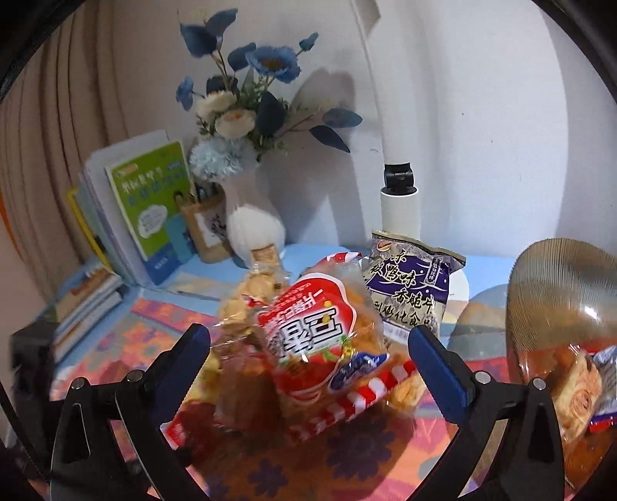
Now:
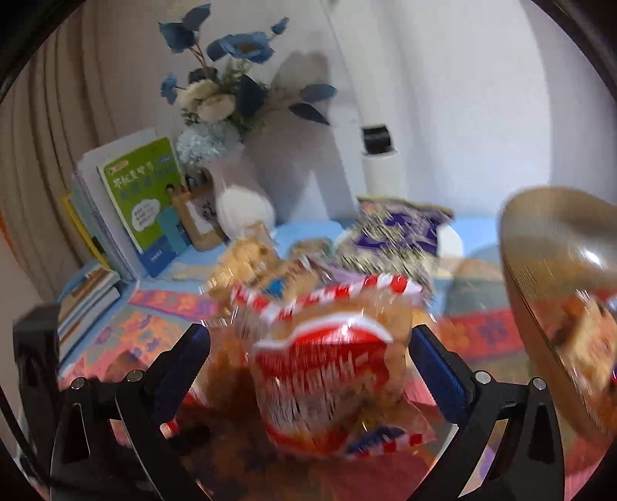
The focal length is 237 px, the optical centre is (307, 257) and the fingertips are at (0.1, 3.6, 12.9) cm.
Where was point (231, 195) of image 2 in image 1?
[243, 213]
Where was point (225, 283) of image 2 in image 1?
[238, 319]
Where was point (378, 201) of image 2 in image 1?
[393, 240]
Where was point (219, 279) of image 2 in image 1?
[232, 314]
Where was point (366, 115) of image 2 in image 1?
[391, 150]
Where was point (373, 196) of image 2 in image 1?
[388, 234]
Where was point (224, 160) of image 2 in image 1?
[239, 178]
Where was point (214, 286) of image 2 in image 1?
[227, 319]
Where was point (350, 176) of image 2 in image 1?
[365, 204]
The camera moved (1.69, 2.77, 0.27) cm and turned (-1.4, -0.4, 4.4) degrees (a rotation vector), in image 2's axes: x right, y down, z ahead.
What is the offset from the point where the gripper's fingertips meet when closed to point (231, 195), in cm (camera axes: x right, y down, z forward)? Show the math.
Match in image 1: (243, 213)
Lens distortion: too large to triangulate
Depth by eye ≈ 32.5 cm
Right of the camera ≈ -11.1 cm
Down from the camera ≈ -9.1 cm
From the fingertips = (right, down, depth) - fingertips = (-11.1, -9.1, 32.5) - (0.1, 3.6, 12.9) = (-11.2, -12.7, 19.6) cm
Between the fingers? no
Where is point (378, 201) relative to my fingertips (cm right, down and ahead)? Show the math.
Match in image 1: (393, 240)
Lens distortion: too large to triangulate
Depth by eye ≈ 23.8 cm
Right of the camera ≈ 7.5 cm
Down from the camera ≈ -6.0 cm
From the fingertips = (right, down, depth) - fingertips = (7.5, -6.0, 23.8) - (0.1, 3.6, 12.9) = (7.4, -9.6, 10.9) cm
Between the fingers? no
